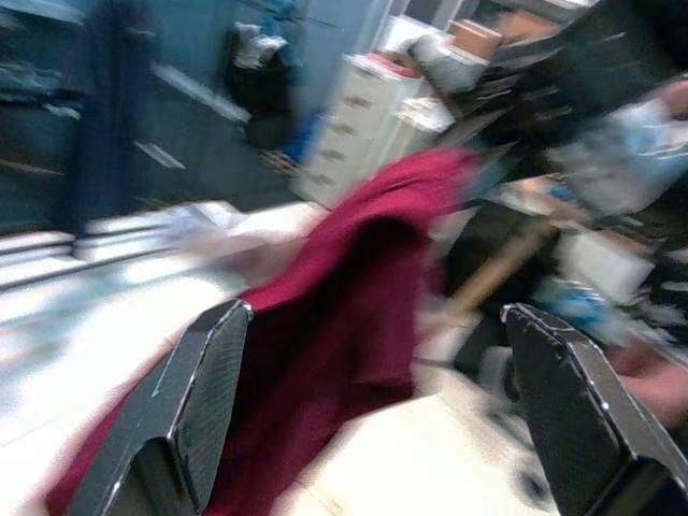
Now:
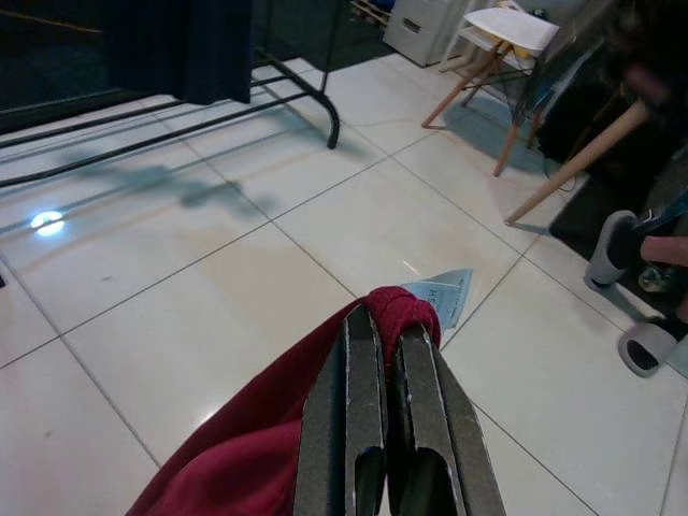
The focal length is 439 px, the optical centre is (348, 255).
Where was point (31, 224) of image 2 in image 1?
out of view
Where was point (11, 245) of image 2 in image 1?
out of view
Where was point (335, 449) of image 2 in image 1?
on the gripper
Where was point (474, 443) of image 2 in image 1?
on the gripper
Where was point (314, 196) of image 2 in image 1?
hidden
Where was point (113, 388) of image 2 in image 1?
out of view
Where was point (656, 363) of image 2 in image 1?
hidden
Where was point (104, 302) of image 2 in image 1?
out of view
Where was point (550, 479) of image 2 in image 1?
out of view
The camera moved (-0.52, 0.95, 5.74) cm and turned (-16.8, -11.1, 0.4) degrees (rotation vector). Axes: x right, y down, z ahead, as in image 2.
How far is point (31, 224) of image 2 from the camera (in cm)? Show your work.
Same point in image 1: out of view, so can't triangulate
Depth by eye: about 95.8 cm
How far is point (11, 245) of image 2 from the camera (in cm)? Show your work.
Same point in image 1: out of view, so can't triangulate
Depth by eye: about 91.7 cm
